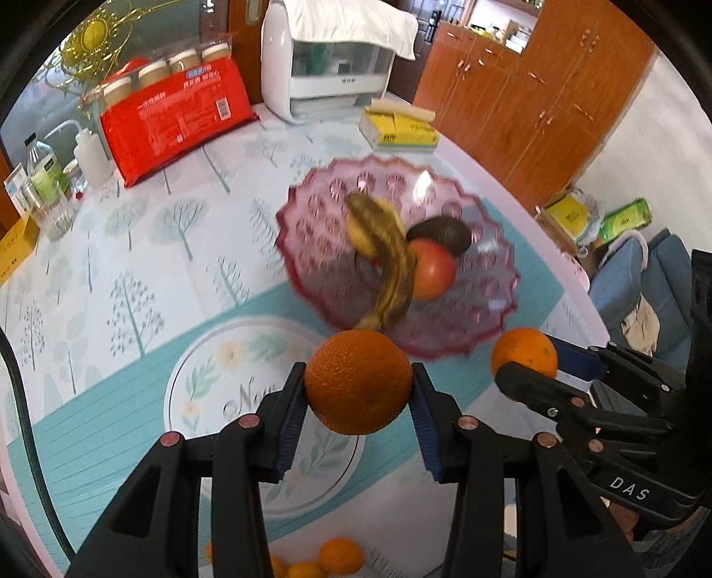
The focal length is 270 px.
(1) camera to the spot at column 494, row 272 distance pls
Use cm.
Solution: 30 cm
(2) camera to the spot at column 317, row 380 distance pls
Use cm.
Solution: 10 cm
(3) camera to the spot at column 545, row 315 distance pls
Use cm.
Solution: 35 cm
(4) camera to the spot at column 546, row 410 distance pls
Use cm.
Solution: 10 cm
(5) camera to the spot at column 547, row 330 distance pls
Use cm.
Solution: 34 cm
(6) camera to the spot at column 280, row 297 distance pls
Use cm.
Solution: 29 cm
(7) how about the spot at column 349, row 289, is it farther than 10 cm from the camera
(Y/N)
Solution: Y
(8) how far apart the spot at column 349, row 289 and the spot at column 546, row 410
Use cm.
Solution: 22 cm
